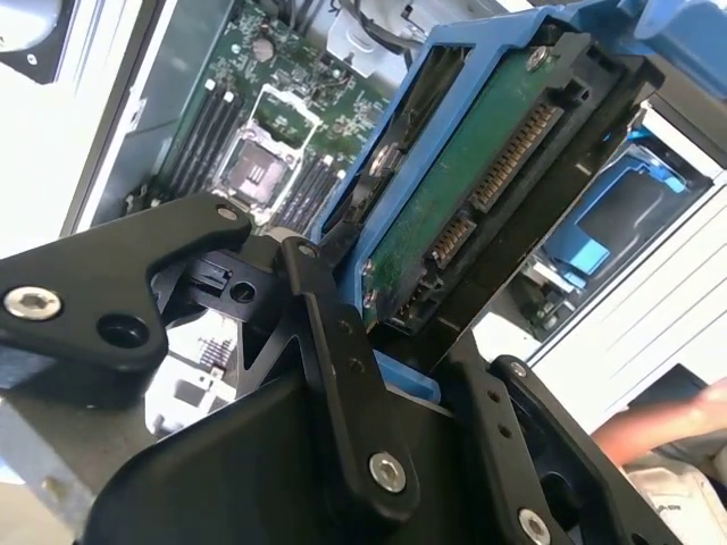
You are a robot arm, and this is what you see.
(1) Quick one: depth of the surface at column 189, row 333? A rough figure will do. Tell me briefly.
Solution: 63 centimeters or so.
(2) Quick one: depth of the surface at column 161, row 320? A rough figure will do. Tell me briefly.
Solution: 7 centimeters or so.
(3) Quick one: depth of the surface at column 105, row 86? A rough figure will do. Tell me briefly.
Solution: 32 centimeters or so.
(4) Quick one: depth of the surface at column 557, row 403? A rough figure will do. Tell me briefly.
Solution: 11 centimeters or so.
